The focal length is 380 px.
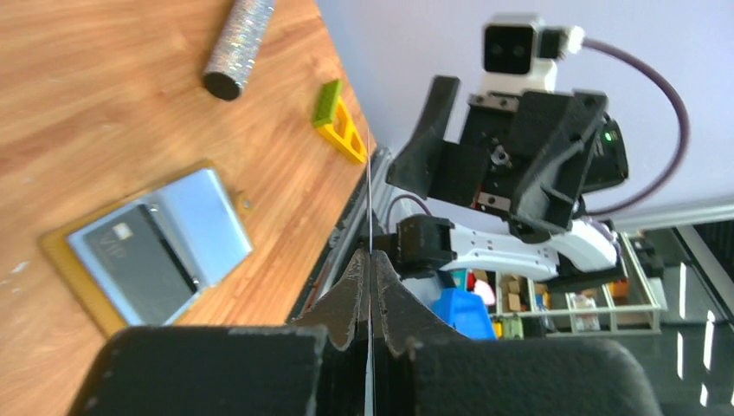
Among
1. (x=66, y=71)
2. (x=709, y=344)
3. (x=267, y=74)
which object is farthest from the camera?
(x=709, y=344)

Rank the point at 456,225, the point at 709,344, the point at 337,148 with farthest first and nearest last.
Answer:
the point at 709,344 → the point at 337,148 → the point at 456,225

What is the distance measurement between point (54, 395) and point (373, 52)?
0.666m

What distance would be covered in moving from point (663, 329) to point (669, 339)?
10.7cm

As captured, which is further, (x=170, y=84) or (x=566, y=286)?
(x=566, y=286)

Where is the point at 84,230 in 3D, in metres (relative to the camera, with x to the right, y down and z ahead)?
(-0.194, 0.013, 0.248)

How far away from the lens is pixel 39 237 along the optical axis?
0.232 metres

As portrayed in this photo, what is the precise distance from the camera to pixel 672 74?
0.618m

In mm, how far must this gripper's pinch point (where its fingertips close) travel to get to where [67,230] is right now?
222

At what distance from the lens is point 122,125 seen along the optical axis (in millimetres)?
293

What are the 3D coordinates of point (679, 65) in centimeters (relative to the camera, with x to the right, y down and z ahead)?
(50.3, -24.0, 60.8)

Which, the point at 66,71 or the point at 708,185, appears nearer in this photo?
the point at 66,71

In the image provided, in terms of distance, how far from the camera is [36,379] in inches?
8.62

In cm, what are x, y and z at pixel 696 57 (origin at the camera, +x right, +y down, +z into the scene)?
(51.8, -24.7, 59.5)

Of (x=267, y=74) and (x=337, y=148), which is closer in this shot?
(x=267, y=74)

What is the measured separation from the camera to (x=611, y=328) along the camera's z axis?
4.316 meters

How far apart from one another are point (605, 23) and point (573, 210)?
1.667ft

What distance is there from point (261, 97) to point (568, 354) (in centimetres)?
47.9

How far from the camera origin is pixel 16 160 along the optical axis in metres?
0.229

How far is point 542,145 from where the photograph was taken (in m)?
0.273

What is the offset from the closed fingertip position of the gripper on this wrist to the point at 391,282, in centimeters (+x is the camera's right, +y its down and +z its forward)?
(0.6, 0.2, -4.5)

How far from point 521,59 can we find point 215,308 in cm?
34.0

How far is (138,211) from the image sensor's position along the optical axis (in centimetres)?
28.4

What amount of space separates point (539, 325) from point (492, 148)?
4689mm

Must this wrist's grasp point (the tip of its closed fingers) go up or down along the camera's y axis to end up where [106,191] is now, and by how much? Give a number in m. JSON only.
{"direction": "up", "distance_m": 0.032}

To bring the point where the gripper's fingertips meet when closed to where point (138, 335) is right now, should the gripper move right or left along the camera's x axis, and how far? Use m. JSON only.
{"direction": "left", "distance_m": 0.020}

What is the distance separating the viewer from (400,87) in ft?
2.432
